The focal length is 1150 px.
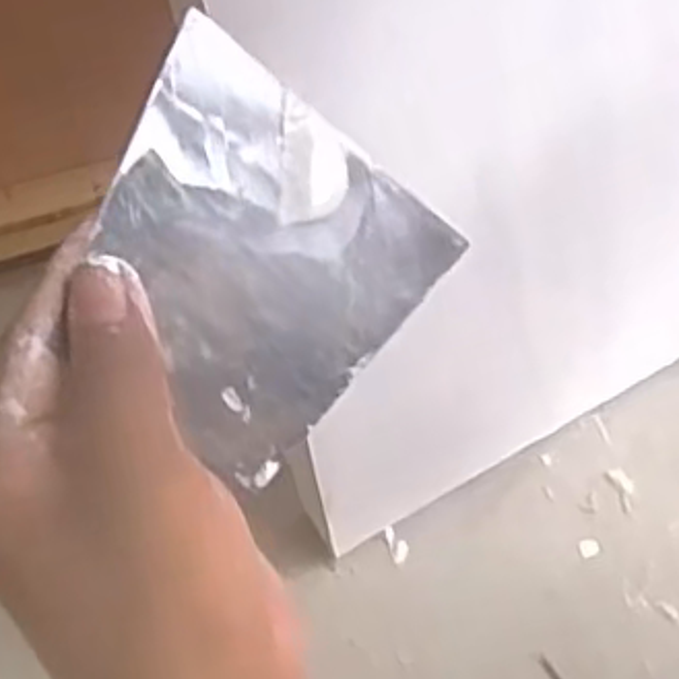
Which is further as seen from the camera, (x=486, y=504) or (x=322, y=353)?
(x=486, y=504)

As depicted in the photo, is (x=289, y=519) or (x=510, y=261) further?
(x=289, y=519)

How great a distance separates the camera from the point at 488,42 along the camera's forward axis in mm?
543

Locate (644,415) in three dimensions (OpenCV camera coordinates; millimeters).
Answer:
(234, 58, 911)

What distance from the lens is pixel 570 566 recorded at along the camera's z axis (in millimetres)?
859

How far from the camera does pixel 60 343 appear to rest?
0.294 meters

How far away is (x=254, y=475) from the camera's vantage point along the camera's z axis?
12.83 inches

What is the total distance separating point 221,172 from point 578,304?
52.1cm

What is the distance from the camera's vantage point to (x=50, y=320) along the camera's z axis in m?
0.294

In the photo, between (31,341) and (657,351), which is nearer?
(31,341)

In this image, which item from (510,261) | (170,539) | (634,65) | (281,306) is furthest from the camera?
(510,261)

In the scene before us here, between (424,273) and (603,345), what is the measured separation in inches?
21.13

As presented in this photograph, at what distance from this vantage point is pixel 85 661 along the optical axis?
0.864ft

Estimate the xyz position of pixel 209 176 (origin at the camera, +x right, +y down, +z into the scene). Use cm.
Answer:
(-3.6, -4.5, 31.5)

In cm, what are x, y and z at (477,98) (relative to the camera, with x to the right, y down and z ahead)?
(6.8, -11.9, 56.7)

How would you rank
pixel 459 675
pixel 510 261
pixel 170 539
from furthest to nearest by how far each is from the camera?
1. pixel 459 675
2. pixel 510 261
3. pixel 170 539

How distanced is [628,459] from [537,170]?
32.3cm

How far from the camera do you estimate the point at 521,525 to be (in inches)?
34.13

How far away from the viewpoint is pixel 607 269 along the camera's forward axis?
797 millimetres

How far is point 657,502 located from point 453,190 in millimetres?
383

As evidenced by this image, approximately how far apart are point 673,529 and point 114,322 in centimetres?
67.6

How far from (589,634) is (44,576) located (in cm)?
64.0

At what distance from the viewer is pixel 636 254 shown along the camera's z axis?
0.811 meters
